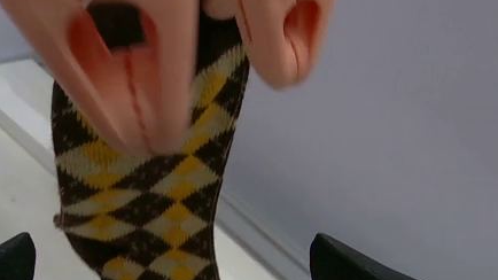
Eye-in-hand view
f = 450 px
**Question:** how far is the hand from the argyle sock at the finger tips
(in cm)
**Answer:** ~3.9 cm

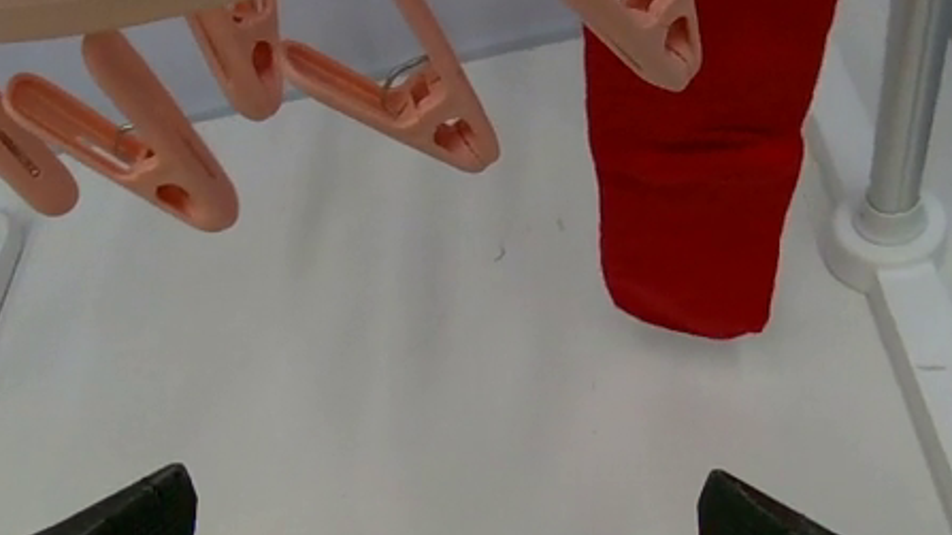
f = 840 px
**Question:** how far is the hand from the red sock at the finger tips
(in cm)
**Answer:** ~23.0 cm

